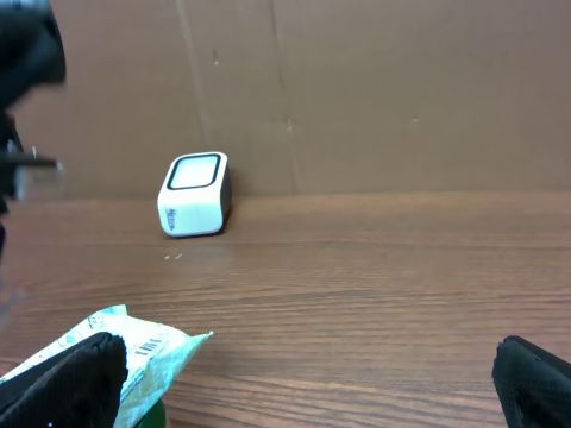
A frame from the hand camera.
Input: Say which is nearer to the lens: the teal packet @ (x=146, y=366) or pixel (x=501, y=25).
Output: The teal packet @ (x=146, y=366)
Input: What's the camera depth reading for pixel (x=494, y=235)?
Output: 45.3 centimeters
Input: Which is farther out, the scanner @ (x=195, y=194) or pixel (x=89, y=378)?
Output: The scanner @ (x=195, y=194)
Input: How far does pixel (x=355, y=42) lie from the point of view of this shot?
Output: 52.9 centimeters
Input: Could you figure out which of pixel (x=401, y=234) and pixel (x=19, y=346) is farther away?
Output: Pixel (x=401, y=234)
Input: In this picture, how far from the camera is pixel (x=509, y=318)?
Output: 33.4 centimeters
